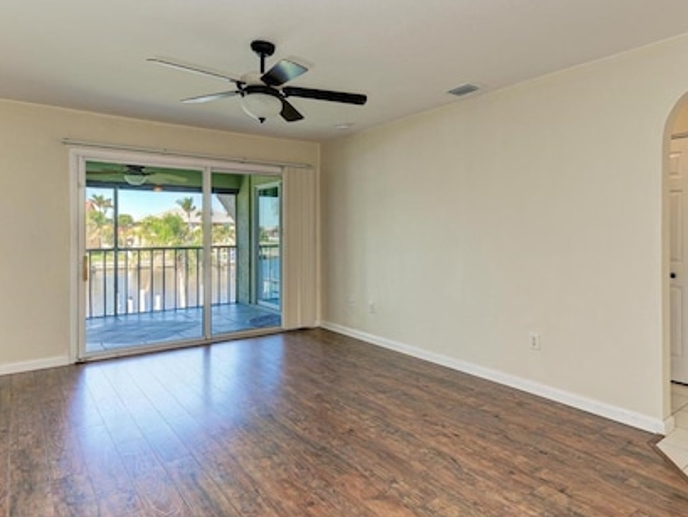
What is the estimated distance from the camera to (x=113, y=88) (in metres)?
4.06

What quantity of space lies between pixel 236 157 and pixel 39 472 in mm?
3806

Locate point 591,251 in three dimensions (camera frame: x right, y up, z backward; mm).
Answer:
(1839, 52, -3207)

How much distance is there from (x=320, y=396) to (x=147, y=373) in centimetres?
180

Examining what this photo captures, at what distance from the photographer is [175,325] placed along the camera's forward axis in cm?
622

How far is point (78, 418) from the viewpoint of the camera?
3561 mm

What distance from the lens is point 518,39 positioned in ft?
9.07

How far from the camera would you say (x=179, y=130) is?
539 centimetres

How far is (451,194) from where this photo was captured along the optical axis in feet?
14.4

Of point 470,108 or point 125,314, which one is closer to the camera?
point 470,108

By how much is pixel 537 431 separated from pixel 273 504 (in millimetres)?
1724

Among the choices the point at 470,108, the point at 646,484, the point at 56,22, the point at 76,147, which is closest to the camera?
the point at 646,484

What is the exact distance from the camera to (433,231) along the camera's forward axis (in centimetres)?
464

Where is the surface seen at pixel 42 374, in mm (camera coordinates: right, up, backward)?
(-2737, -1052, -4684)

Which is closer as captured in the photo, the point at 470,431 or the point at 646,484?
the point at 646,484

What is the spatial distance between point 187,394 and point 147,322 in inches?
108

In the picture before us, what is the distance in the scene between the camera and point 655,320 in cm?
287

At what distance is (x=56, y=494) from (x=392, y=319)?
337 centimetres

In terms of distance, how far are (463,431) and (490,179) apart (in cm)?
214

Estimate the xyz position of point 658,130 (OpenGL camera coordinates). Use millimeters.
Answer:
(2078, 842, -2760)

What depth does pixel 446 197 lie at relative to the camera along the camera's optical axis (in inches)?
175

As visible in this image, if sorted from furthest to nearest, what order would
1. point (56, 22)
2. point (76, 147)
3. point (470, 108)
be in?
point (76, 147) > point (470, 108) > point (56, 22)

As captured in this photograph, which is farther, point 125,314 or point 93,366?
point 125,314
